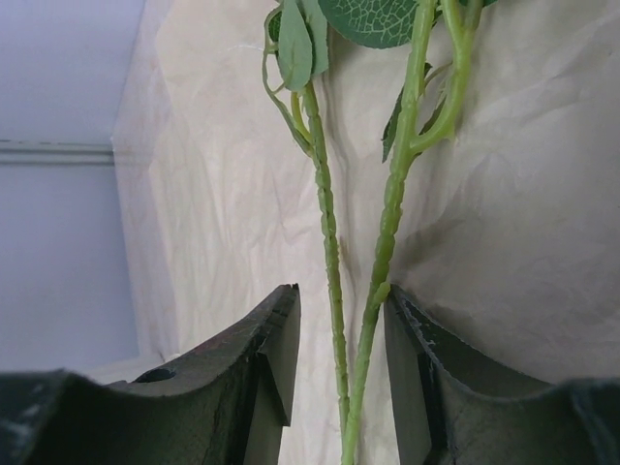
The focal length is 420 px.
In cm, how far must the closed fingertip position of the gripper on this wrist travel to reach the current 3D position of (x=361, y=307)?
1.2

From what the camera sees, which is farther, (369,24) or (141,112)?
(141,112)

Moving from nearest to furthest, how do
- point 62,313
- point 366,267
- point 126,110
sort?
point 366,267, point 126,110, point 62,313

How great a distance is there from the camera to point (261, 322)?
0.106 metres

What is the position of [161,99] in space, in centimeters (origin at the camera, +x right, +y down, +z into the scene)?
(-14.1, -12.7, 41.6)

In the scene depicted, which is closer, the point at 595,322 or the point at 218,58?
the point at 595,322

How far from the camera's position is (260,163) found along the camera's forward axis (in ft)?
0.745

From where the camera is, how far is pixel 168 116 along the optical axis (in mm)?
398

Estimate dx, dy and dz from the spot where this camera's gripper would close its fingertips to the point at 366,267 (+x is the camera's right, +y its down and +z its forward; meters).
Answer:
(0.010, -0.009, 0.002)

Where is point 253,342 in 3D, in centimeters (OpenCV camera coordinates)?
(-1.2, 2.4, 9.2)

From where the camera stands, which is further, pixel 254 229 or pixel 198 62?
pixel 198 62

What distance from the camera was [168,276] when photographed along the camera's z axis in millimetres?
455

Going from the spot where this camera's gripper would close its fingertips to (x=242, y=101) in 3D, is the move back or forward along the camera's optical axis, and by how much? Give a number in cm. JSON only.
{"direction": "forward", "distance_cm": 9.0}

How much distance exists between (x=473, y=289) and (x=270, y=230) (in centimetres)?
13.1

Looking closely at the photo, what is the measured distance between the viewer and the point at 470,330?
0.112m

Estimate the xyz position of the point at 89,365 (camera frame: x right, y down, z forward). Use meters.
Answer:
(-0.356, 0.217, 0.712)

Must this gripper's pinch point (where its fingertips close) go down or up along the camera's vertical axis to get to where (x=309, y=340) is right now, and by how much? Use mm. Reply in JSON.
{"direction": "down", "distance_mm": 29}

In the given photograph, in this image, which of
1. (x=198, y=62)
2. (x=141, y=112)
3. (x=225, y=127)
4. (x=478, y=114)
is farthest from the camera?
(x=141, y=112)

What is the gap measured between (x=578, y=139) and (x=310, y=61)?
0.092 metres

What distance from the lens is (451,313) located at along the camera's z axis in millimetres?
117

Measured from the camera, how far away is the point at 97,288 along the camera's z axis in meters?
0.742

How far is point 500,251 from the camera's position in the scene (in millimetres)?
102

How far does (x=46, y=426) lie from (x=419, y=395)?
0.060 metres

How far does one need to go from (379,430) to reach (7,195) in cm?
77.3

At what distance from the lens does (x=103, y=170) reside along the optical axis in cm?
79.1

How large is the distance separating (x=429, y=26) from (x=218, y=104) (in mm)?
189

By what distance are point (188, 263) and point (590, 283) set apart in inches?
13.16
